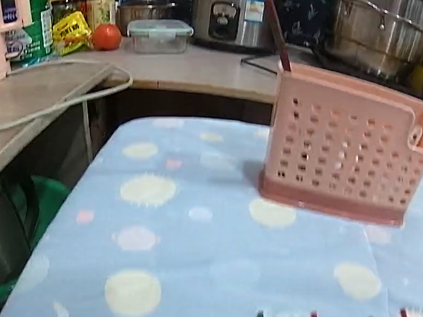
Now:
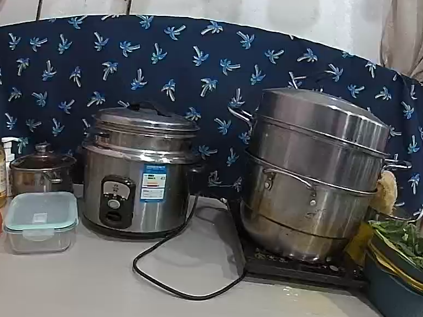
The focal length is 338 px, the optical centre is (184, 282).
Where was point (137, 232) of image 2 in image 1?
[240, 45]
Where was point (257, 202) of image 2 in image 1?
[339, 27]
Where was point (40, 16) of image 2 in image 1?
out of view
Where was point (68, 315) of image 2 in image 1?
[196, 76]
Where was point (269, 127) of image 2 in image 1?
out of view
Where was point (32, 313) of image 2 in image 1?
[165, 75]
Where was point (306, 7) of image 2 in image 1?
out of view
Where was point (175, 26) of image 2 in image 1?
out of view
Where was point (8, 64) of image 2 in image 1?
out of view
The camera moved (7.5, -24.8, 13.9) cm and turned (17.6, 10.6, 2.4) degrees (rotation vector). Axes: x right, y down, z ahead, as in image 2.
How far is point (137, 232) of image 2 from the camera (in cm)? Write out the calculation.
Same point in image 1: (240, 45)
Lens distortion: too large to triangulate
Estimated depth ≈ 68.8 cm
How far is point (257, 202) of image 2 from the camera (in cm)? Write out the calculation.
Same point in image 1: (339, 27)
Lens distortion: too large to triangulate
Estimated depth ≈ 63.7 cm
